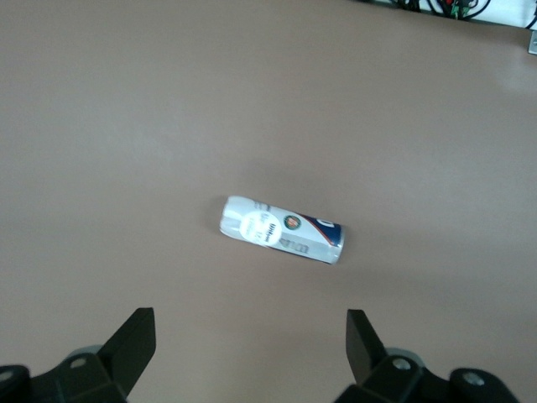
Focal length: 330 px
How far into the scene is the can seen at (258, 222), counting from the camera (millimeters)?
approximately 558 mm
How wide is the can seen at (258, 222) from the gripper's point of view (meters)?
approximately 0.069 m
